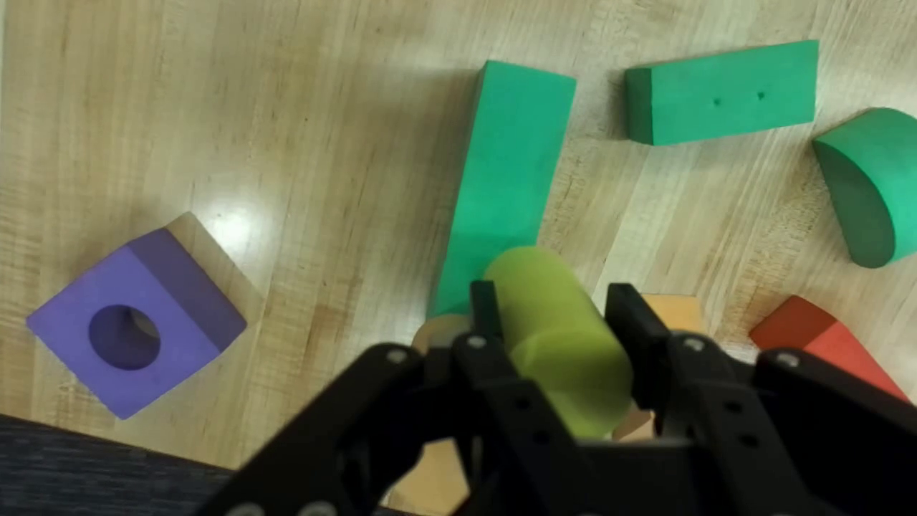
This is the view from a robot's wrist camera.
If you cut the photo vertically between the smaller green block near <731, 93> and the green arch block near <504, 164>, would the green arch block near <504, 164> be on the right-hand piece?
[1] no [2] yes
1

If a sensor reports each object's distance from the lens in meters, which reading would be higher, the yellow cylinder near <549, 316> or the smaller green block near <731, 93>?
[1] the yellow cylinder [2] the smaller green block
2

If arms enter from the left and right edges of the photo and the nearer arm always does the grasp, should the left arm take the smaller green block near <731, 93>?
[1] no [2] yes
1

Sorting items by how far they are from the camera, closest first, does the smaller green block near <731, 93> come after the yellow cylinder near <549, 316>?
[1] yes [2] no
1

